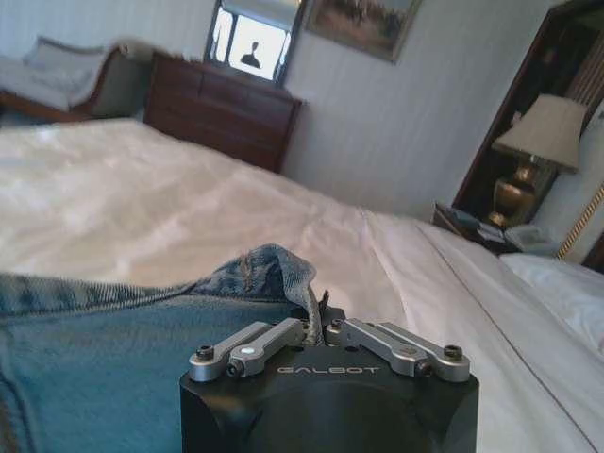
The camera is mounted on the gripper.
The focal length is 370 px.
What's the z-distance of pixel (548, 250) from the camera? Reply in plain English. From the lens, pixel (548, 250) is about 1.74 m away.
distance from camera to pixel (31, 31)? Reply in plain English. In camera coordinates, pixel (31, 31) has a depth of 3.13 m.
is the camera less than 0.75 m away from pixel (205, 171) No
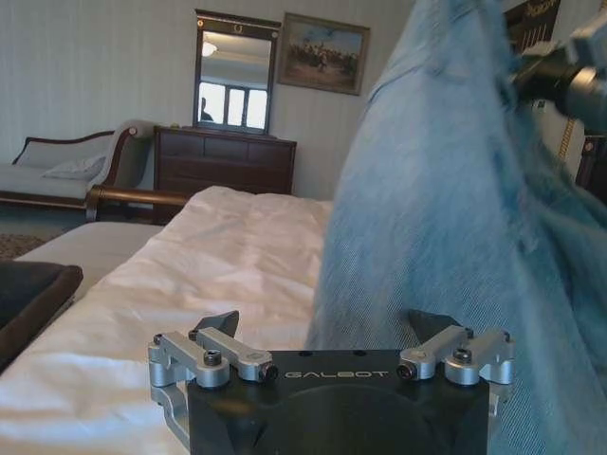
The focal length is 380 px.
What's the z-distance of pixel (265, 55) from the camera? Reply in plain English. From the lens, pixel (265, 55) is about 3.35 m away.
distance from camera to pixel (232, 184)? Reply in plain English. In camera coordinates, pixel (232, 184) has a depth of 3.16 m.
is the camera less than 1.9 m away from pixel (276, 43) No
